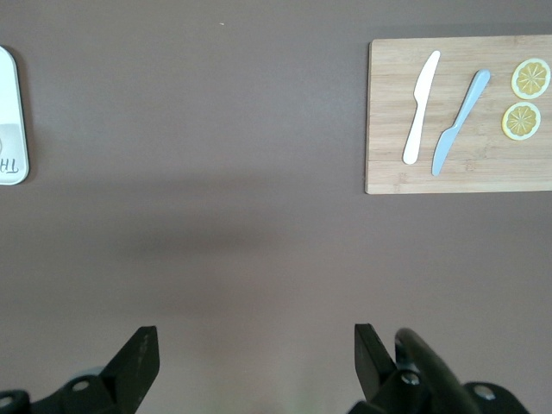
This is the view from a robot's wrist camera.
Is pixel (92, 333) further away from the camera than pixel (36, 45)?
a) Yes
b) No
Answer: a) Yes
Is pixel (127, 255) more distant from the camera than 400 mm?
a) Yes
b) No
Answer: a) Yes
How far away from the viewer does pixel (507, 233) sit?
a) 577 mm
b) 356 mm
c) 1518 mm
d) 936 mm
Answer: a) 577 mm
What distance is pixel (181, 379) from the camera at?
a) 126 mm
b) 371 mm
c) 216 mm
d) 636 mm
Answer: d) 636 mm
What depth does the camera see pixel (332, 222) at?
a) 294 mm
b) 575 mm
c) 2204 mm
d) 1126 mm
Answer: b) 575 mm
What's the camera's distance to pixel (362, 95)?
a) 533 mm
b) 898 mm
Answer: a) 533 mm
